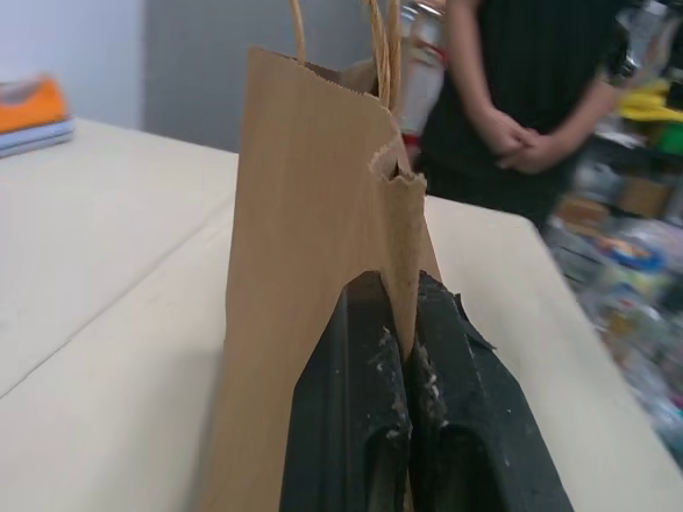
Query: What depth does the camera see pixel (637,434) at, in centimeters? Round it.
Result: Approx. 29 centimeters
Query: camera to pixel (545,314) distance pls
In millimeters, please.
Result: Approx. 417 millimeters
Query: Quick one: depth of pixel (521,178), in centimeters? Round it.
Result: Approx. 93 centimeters
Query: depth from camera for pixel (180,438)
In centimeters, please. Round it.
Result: Approx. 24 centimeters
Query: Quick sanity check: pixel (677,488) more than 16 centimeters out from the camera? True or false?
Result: True
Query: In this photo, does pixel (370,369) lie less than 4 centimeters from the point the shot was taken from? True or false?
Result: False
